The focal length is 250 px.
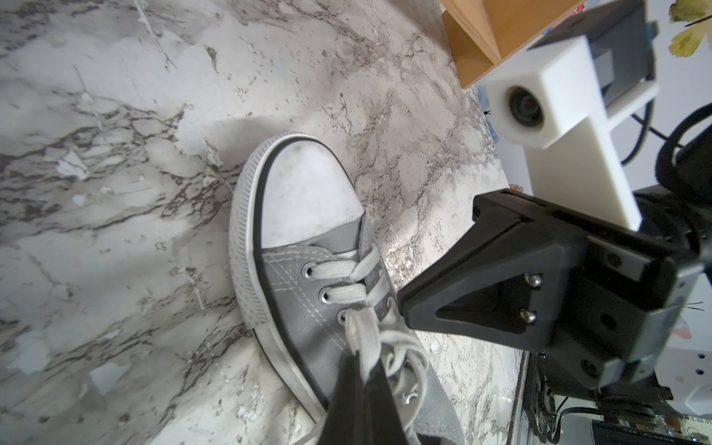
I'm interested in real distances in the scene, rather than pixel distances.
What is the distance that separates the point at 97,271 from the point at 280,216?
0.244 feet

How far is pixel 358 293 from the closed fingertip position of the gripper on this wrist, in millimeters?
42

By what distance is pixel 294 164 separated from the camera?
0.420ft

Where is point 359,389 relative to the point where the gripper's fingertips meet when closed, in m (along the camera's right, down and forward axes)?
(0.000, -0.004, -0.019)

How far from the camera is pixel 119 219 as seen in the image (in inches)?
4.28

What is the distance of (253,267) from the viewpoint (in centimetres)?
11.8

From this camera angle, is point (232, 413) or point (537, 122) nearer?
point (537, 122)

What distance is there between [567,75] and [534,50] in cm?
1.7

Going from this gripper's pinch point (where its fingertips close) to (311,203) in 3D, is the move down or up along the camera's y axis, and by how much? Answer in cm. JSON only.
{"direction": "up", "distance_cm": 6.2}

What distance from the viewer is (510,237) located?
0.113 meters

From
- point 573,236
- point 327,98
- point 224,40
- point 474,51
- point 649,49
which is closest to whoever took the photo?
point 649,49

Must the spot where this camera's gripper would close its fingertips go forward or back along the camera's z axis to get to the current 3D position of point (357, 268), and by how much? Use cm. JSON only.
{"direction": "forward", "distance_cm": 4.3}

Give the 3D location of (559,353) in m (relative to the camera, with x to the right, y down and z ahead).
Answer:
(0.092, 0.055, 0.115)

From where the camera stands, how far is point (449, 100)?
42.9 centimetres

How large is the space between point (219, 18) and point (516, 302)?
0.232 metres

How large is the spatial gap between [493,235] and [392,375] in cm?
7.7

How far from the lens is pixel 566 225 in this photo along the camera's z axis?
0.108m

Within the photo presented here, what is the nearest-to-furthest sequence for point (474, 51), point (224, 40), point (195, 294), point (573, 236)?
point (573, 236)
point (195, 294)
point (224, 40)
point (474, 51)

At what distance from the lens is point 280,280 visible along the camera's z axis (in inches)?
4.79

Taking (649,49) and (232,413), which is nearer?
(649,49)

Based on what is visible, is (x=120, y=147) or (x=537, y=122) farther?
(x=120, y=147)

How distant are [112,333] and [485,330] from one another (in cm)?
15.8

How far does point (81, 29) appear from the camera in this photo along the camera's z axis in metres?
0.113

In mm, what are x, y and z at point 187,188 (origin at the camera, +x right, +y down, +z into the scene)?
(-89, -18, 129)

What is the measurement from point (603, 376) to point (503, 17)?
0.495 meters

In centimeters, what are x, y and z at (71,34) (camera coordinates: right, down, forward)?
(-12.7, -8.0, 11.1)

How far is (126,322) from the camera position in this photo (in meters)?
0.104
